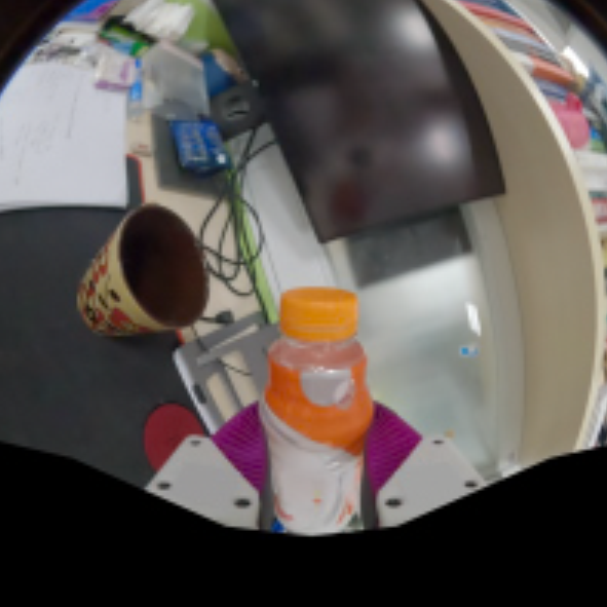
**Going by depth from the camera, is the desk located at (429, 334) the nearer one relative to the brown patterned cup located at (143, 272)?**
Nope

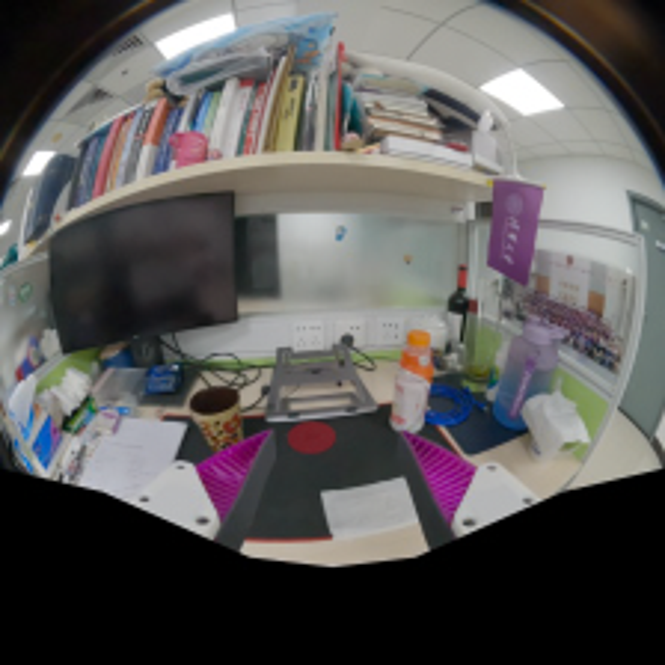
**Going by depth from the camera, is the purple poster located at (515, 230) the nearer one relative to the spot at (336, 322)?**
Yep

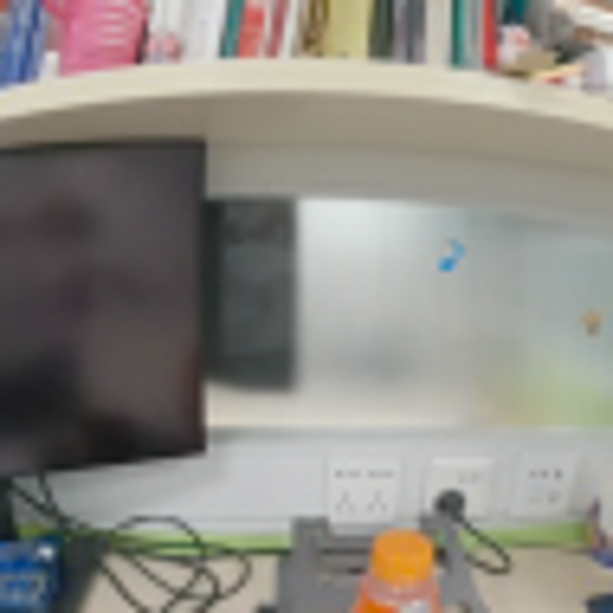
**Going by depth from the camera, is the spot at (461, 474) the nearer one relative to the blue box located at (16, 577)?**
Nope

